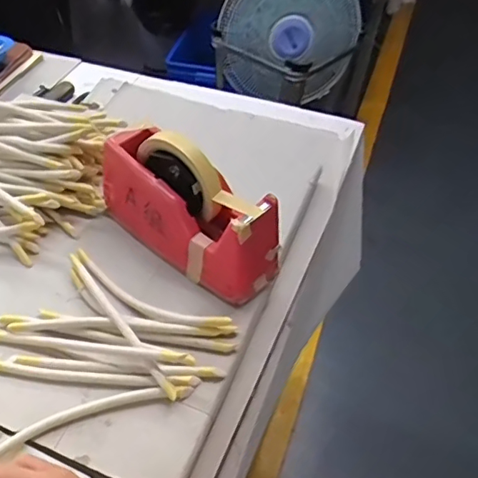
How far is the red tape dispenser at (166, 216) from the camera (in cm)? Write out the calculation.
Opposite edges: (103, 155), (278, 267)
Actual span ≈ 20.8 cm
Span in pixels = √((278 − 103)² + (267 − 155)²) = 208 px
Focal length ≈ 550 px
Distance = focal length × actual span ÷ span in pixels = 550 × 20.8 ÷ 208 = 55.0 cm
